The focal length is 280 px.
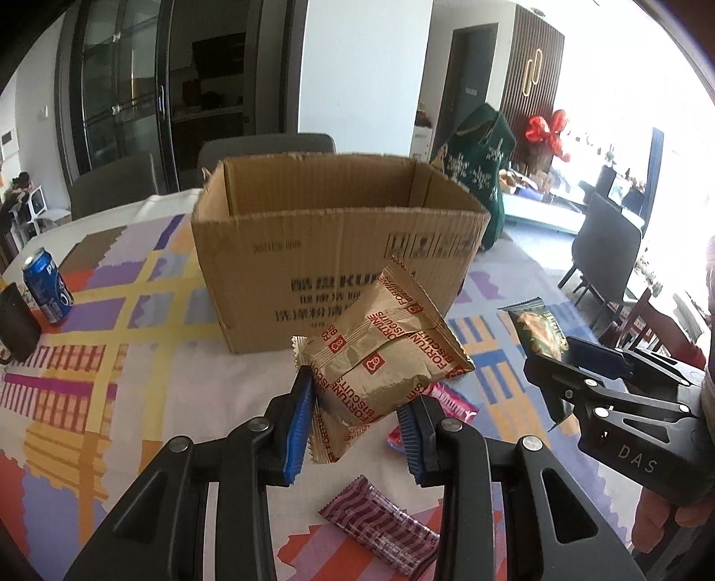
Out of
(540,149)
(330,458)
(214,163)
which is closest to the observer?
(330,458)

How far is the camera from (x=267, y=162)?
0.25 m

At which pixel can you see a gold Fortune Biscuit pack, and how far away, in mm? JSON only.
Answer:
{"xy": [380, 352], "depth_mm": 102}

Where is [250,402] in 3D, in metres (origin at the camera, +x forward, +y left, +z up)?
(0.218, 0.090, -0.086)

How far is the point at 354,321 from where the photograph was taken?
11.3 cm

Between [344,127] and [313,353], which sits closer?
[313,353]

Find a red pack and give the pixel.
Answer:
[447, 402]

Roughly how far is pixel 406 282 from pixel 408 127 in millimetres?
1434

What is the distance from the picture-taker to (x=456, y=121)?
268.1cm

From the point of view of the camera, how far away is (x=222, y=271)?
0.18 m

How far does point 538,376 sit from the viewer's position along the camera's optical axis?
0.13m

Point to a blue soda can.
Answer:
[46, 286]

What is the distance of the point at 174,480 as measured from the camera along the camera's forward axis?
4.8 cm

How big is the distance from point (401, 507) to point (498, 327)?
24.2 centimetres

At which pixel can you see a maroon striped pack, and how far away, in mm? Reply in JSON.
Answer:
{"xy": [380, 532], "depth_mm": 145}

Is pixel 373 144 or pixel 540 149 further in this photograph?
pixel 540 149

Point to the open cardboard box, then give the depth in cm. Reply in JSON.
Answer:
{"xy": [267, 250], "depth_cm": 17.4}

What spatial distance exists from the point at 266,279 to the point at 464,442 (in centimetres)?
16.7

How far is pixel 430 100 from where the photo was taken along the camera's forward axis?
275.9 cm

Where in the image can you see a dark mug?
(17, 322)

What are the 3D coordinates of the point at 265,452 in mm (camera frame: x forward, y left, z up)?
(68, 26, -43)

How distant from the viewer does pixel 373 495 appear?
166mm

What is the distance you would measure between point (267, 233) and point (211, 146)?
1.953ft
